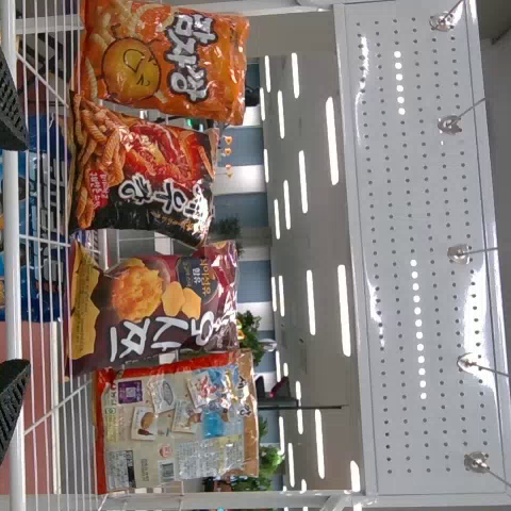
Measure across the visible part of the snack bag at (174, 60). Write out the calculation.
Physical span ≈ 21.9 cm
Endpoints: (81, 47), (245, 71)
Span in pixels = √((245 - 81)² + (71 - 47)²) = 166 px
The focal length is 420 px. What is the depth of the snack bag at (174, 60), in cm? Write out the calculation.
Distance from the camera = focal length × physical span / span in pixels = 420 × 21.9 / 166 = 55.4 cm
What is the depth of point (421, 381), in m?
0.555
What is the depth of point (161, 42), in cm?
53.8
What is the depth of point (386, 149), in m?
0.569
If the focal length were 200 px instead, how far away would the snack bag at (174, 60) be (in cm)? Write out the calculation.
Distance from the camera = focal length × physical span / span in pixels = 200 × 21.9 / 166 = 26.4 cm
